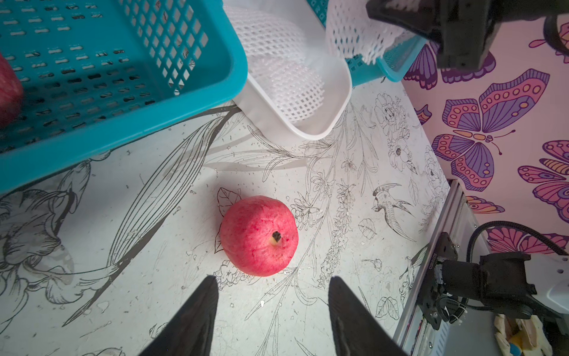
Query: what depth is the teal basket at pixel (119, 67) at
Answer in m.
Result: 0.20 m
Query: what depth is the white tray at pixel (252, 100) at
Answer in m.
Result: 0.22 m
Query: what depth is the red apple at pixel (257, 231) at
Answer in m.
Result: 0.17 m
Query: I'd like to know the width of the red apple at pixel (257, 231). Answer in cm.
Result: 7 cm
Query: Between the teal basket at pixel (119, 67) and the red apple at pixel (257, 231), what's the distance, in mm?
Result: 202 mm
